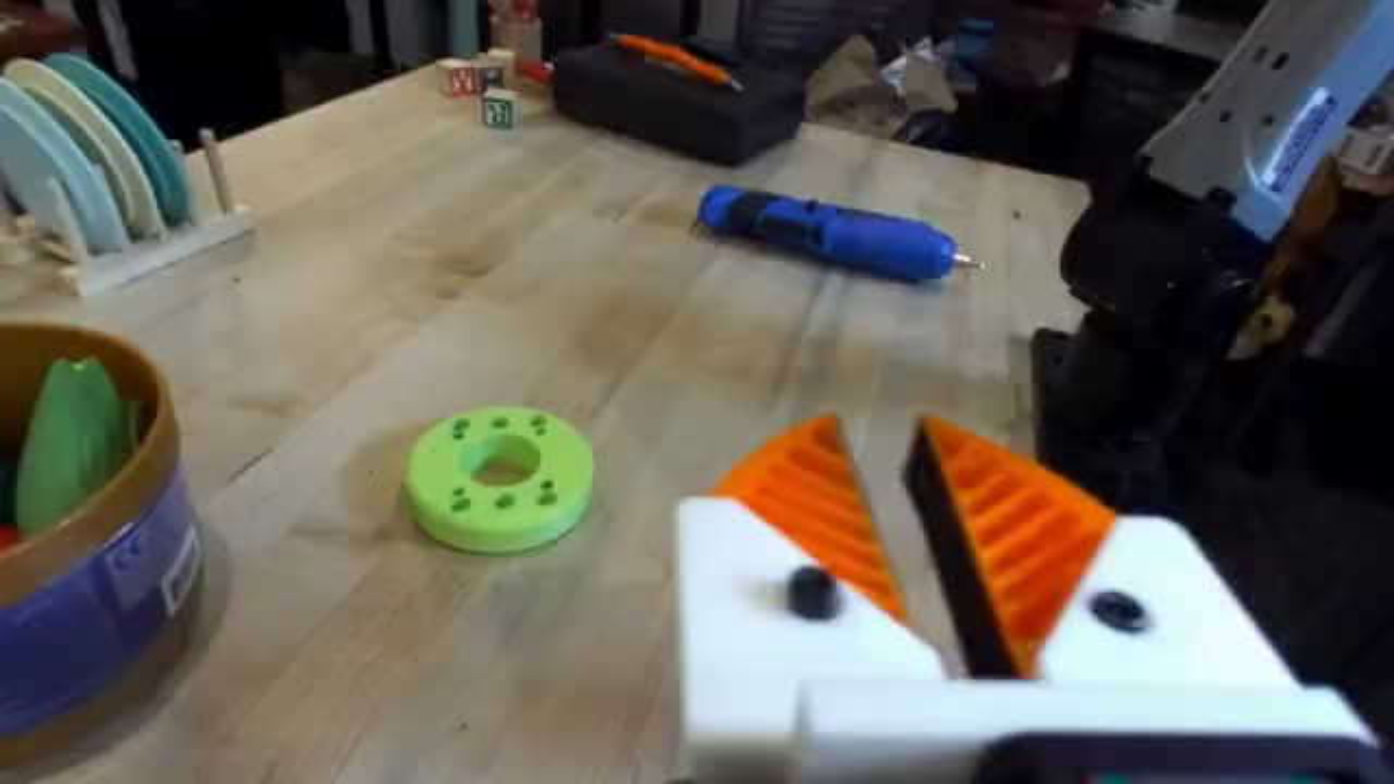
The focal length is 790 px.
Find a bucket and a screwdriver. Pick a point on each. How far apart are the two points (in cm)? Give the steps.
Bucket: at (88, 578), depth ~ 23.3 cm
Screwdriver: at (828, 231), depth ~ 61.9 cm
Gap across the image ~ 33.9 cm
Depth gap = 61.9 - 23.3 = 38.6 cm
Distance = sqrt(gap across the image**2 + depth gap**2) = sqrt(33.9**2 + 38.6**2) = 51.4 cm
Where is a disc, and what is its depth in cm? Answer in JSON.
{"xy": [499, 473], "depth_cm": 39.8}
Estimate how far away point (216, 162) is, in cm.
54.8
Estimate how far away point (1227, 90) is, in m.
0.378
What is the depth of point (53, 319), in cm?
46.7
